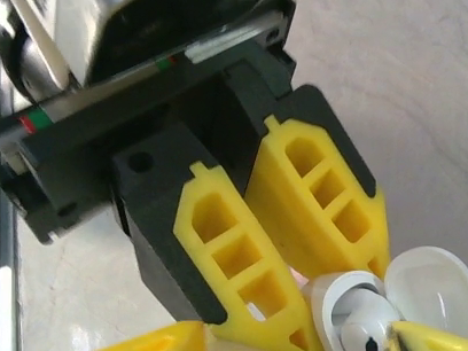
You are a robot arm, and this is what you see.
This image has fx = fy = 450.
Q: Viewed in portrait after a clockwise quarter-turn, does the earbud seen at <364, 344> lie toward the top or bottom?
A: Bottom.
Q: Would the earbud seen at <364, 344> appear on the right or left if this photo were shown unmirrored?
A: Right.
